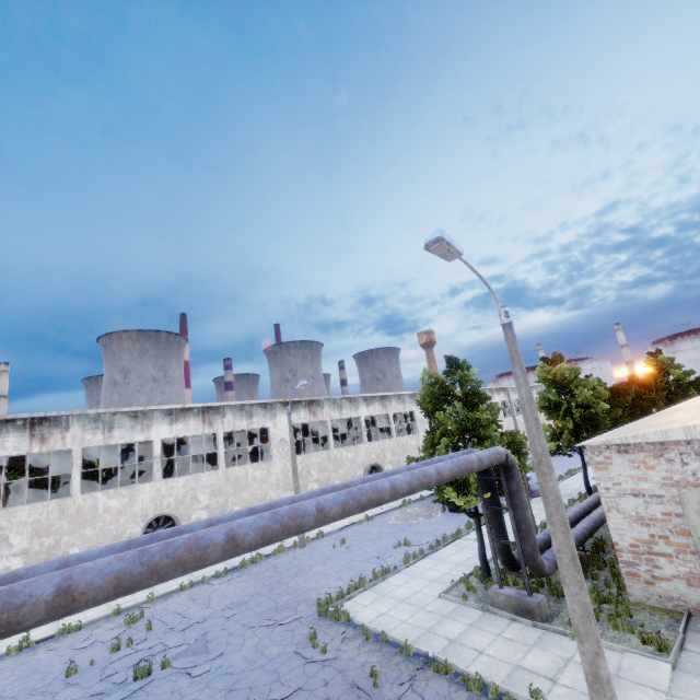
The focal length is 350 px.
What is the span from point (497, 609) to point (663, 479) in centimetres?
683

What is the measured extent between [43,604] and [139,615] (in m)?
14.7

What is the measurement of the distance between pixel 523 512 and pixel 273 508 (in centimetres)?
925

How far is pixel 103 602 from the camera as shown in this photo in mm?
4820

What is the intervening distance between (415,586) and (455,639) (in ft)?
13.2

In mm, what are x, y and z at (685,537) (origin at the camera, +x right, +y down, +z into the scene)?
(10117, 5661, 10562)

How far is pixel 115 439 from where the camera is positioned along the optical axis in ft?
69.8

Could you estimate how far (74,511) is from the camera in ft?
63.2

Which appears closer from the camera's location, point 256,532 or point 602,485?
point 256,532

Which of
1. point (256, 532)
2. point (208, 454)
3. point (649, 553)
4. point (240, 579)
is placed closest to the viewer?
point (256, 532)

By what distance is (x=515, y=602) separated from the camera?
11586 millimetres

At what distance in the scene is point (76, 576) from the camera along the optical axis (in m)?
4.70

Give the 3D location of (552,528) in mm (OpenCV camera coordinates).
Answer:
(4151, 3658, 7160)

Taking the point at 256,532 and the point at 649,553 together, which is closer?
the point at 256,532

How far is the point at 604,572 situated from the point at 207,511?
2186 cm

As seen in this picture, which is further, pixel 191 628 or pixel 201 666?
pixel 191 628

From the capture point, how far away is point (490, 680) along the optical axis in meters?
8.77

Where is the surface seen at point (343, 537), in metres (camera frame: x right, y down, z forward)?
(-0.40, 12.39, 23.12)

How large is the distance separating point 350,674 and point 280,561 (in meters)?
11.5

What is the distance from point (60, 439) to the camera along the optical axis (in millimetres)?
19672

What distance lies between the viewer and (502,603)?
1191cm

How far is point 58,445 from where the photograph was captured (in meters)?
19.5

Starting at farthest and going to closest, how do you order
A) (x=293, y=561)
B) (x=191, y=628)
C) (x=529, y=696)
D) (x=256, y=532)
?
1. (x=293, y=561)
2. (x=191, y=628)
3. (x=529, y=696)
4. (x=256, y=532)
